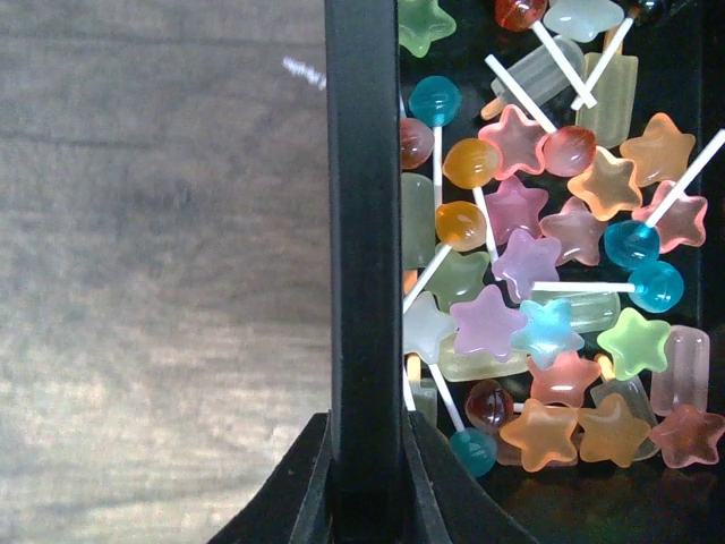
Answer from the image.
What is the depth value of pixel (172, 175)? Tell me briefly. 0.137 meters or so.
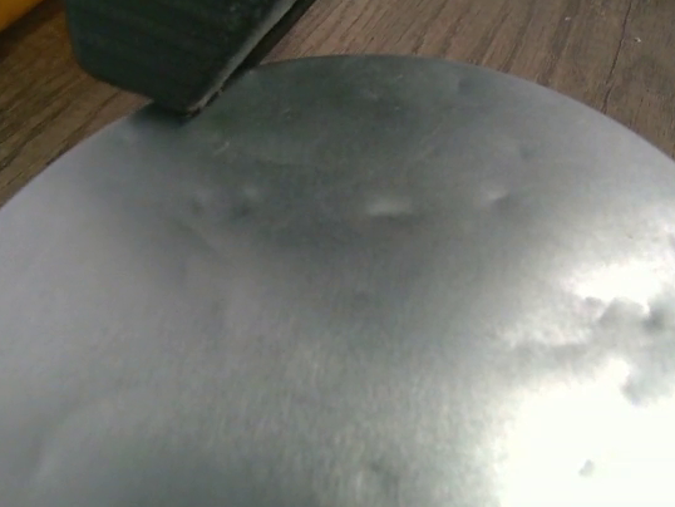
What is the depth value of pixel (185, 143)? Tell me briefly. 0.063 meters or so.
